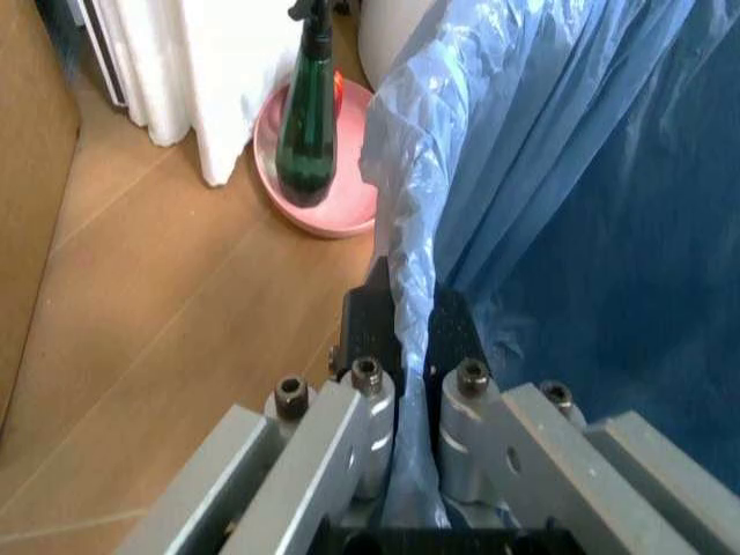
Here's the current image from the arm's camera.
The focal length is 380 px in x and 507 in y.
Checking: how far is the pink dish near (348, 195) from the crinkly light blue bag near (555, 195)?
34.8 cm
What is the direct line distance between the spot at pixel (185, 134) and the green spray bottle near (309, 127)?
19.1 cm
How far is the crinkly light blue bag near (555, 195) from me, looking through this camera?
20.6 cm
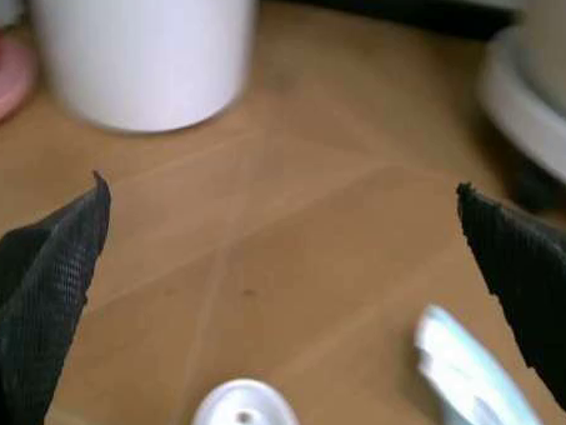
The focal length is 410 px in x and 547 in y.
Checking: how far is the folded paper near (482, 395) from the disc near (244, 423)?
22.8 cm
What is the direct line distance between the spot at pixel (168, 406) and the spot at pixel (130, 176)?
27.0 cm
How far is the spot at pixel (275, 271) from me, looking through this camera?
51.3 cm
